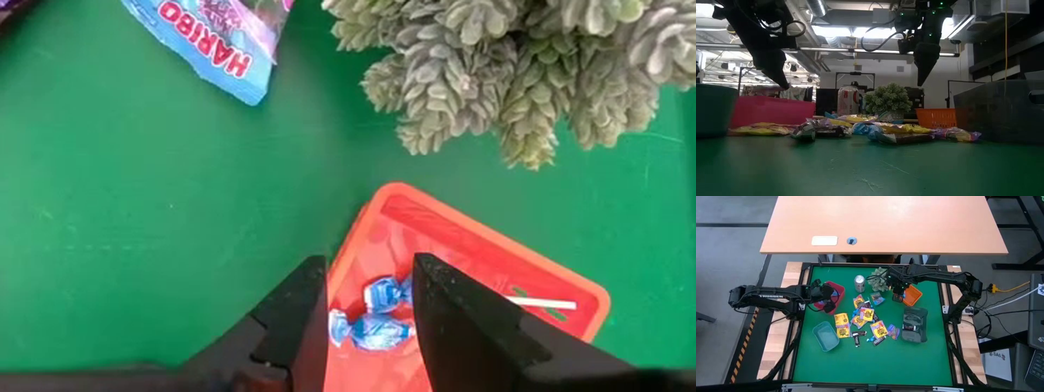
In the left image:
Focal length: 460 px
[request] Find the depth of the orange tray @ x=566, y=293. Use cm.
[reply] About 20.4 centimeters
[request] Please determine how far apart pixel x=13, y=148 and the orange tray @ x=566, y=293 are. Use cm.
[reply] About 25.7 centimeters
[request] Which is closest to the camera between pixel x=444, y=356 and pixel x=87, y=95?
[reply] Pixel x=444, y=356
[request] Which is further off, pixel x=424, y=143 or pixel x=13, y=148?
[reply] Pixel x=13, y=148
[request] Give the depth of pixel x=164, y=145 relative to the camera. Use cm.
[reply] About 21.3 centimeters
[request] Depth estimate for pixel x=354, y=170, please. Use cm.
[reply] About 23.1 centimeters
